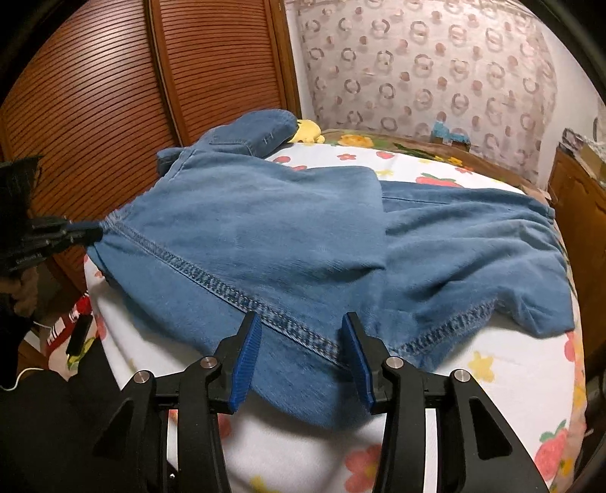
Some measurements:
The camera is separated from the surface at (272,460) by 3.7 inches.
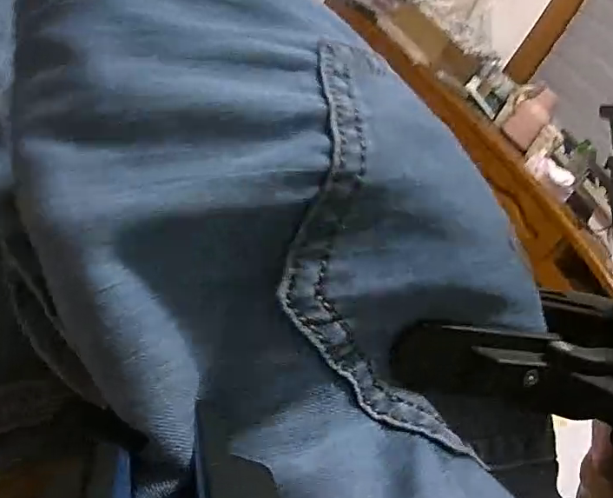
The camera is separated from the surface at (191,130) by 4.5 inches.
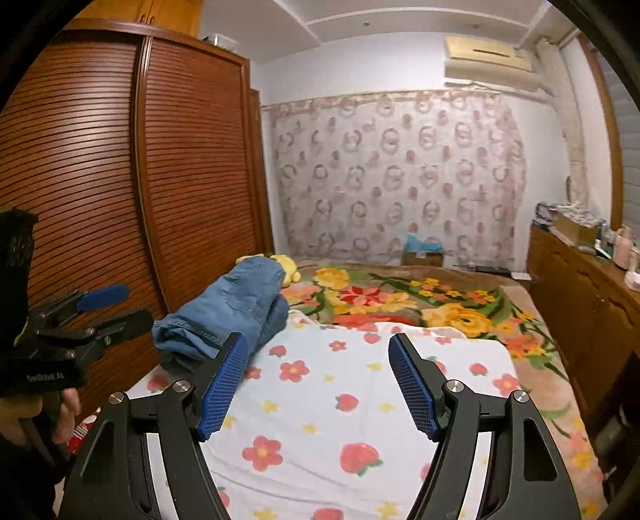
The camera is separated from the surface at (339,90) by 70.3 inches.
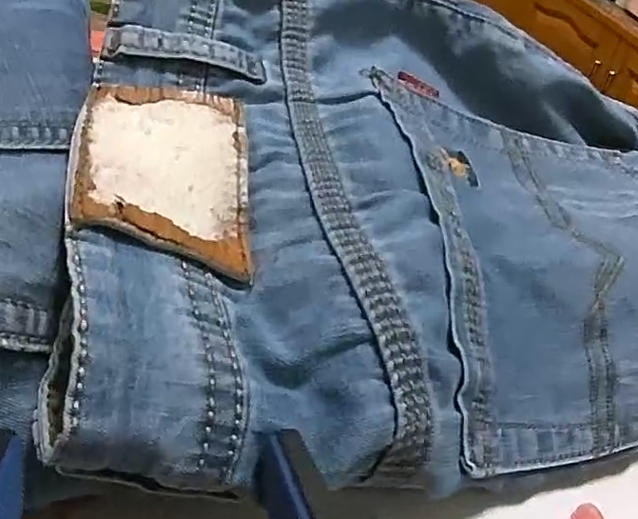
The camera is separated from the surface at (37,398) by 4.1 inches.
